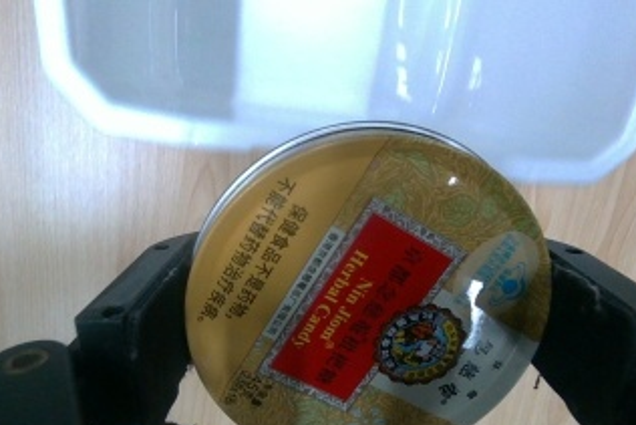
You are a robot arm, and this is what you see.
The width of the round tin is 6.6 centimeters.
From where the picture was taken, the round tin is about 7.9 centimeters away.
